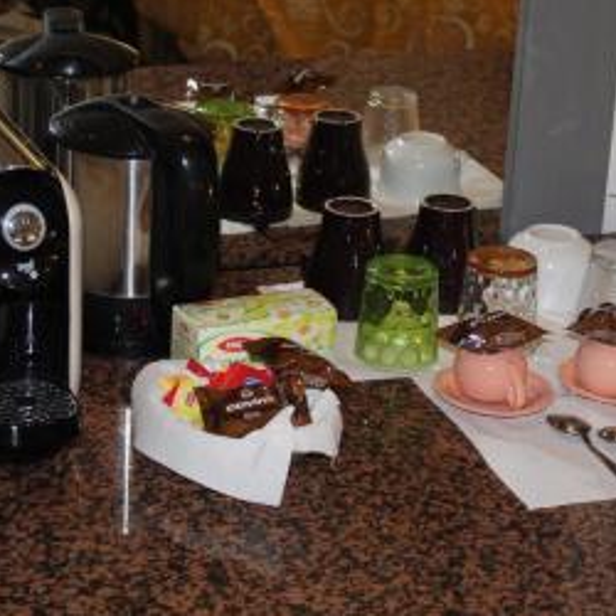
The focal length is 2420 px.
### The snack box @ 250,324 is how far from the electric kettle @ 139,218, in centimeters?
Just about 13.4 centimeters.

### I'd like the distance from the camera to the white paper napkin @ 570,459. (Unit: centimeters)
It's roughly 198.6 centimeters from the lens.

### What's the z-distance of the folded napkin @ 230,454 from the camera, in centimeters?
Approximately 189.9 centimeters.

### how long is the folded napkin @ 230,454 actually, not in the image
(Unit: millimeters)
around 161 millimeters

